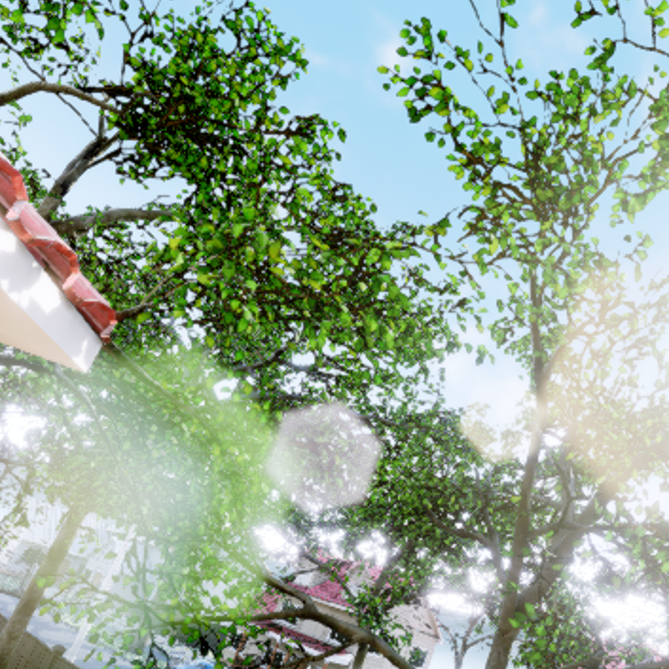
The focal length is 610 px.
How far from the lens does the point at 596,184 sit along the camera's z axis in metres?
6.59

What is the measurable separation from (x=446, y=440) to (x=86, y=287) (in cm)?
1797

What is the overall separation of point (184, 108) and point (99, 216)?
3176mm

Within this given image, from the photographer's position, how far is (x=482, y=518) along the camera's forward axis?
12.8 m

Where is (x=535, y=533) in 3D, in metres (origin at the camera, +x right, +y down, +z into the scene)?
(3.64, 3.59, 10.07)

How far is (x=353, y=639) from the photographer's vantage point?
9288mm

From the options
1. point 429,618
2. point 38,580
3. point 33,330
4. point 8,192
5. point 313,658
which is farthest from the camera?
point 429,618

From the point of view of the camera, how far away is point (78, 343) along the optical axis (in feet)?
11.7

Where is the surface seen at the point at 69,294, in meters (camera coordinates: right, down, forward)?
(-1.27, -0.15, 3.32)

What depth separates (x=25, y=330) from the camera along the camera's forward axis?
3.37m

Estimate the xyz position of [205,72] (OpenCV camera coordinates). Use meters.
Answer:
(-1.68, -3.56, 9.76)

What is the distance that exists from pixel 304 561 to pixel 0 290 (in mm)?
41113

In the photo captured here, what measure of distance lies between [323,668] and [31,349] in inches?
1360

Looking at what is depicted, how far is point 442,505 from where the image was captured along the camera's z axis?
41.7ft

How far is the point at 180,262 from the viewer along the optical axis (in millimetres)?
5416

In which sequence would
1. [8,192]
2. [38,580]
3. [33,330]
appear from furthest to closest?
1. [38,580]
2. [33,330]
3. [8,192]

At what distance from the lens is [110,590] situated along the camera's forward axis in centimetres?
5137

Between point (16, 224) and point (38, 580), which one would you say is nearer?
point (16, 224)

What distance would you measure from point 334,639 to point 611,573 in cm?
3477

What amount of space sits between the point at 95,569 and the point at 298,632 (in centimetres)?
2525

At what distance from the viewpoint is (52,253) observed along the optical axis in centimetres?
331
